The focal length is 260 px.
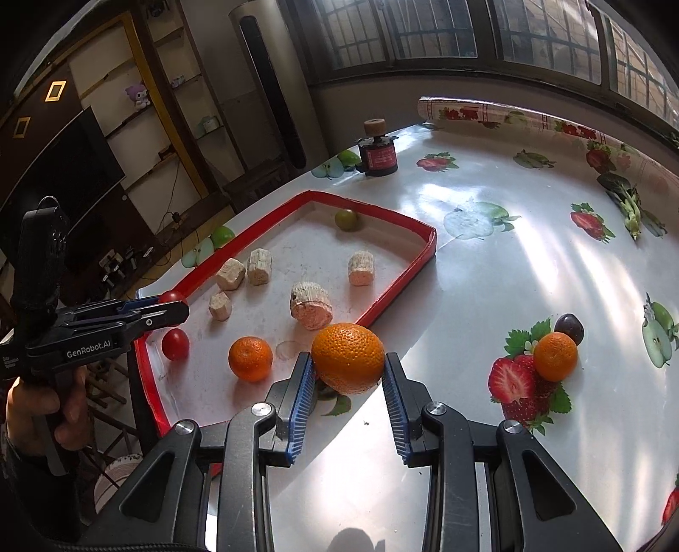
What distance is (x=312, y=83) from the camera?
154.1 centimetres

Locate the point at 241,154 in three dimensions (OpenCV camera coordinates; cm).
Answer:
(-81.5, -107.7, 171.7)

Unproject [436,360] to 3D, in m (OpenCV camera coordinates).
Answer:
(0.068, 0.051, 0.183)

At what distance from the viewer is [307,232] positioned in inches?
12.67

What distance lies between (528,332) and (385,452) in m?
0.144

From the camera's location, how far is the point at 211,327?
0.820 ft

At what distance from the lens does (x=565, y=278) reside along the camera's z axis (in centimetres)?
19.0

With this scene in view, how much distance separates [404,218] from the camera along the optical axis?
0.255 metres

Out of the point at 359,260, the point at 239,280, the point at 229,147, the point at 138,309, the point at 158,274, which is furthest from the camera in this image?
the point at 229,147

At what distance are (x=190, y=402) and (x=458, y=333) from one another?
0.243 meters

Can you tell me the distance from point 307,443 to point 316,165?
2102 mm

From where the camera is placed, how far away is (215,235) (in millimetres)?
357

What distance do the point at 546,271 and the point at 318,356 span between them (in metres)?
0.236

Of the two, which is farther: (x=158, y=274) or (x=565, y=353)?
(x=158, y=274)

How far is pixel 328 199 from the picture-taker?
1.066 ft

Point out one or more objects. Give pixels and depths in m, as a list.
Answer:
- dark plum (569,326): 0.143 m
- large orange (346,357): 0.101 m

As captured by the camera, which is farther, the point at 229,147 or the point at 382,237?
the point at 229,147

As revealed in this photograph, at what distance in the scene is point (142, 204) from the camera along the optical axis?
1469mm
